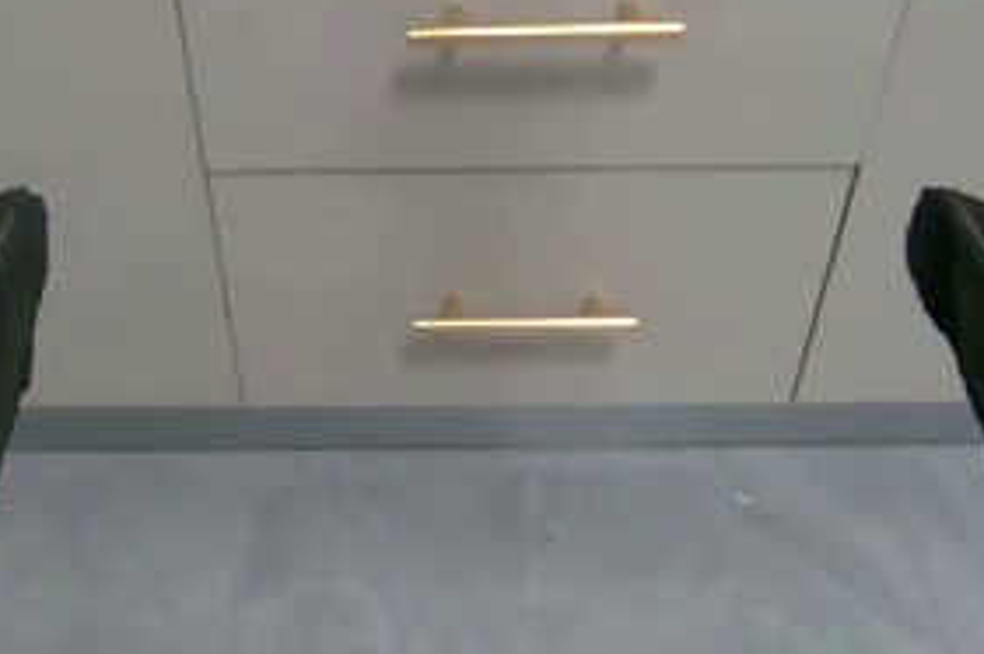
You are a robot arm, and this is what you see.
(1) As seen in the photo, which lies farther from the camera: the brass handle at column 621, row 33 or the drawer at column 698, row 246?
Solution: The drawer.
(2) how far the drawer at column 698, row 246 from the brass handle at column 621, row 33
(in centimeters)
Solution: ~17.2 centimeters.
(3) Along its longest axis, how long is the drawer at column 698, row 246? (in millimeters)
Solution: ~384 millimeters.
